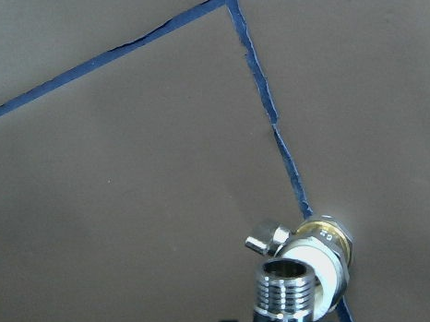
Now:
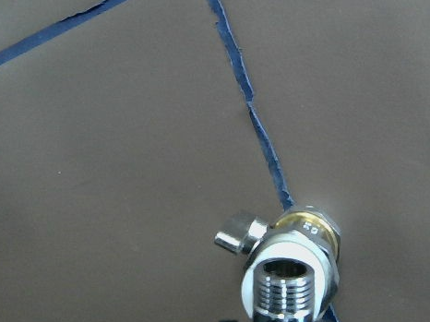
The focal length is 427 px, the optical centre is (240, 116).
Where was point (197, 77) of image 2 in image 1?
[229, 101]
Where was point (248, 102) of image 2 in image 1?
[273, 124]
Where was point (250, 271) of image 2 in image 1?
hidden
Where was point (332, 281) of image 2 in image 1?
[343, 283]
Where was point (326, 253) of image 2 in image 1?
[338, 257]
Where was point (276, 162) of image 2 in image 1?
[297, 177]
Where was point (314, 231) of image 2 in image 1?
[329, 237]
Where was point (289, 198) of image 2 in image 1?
[308, 209]
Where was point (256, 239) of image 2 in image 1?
[280, 243]
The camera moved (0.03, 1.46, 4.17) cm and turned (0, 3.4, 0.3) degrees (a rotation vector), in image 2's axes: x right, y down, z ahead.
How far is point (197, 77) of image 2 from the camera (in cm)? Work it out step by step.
Match in image 1: (229, 101)
Lens distortion: small
Corrected for the turn = (229, 101) rotated by (0, -3.4, -0.3) degrees = (203, 101)
Disparity in y = 101 − 77 = 24 px
Pixels from centre = 101 − 116 = -15 px
Depth = (focal length × move down − pixels from centre × move ahead) / disparity = (427 × 1.46 − (-15) × 4.17) / 24 = (623.42 − (-62.55)) / 24 = 685.97 / 24 = 28.6 cm
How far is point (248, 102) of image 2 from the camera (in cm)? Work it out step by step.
Match in image 1: (273, 124)
Lens distortion: small
Corrected for the turn = (273, 124) rotated by (0, -3.4, -0.3) degrees = (248, 124)
Disparity in y = 124 − 102 = 22 px
Pixels from centre = 124 − 116 = 8 px
Depth = (focal length × move down − pixels from centre × move ahead) / disparity = (427 × 1.46 − 8 × 4.17) / 22 = (623.42 − 33.36) / 22 = 590.06 / 22 = 26.8 cm
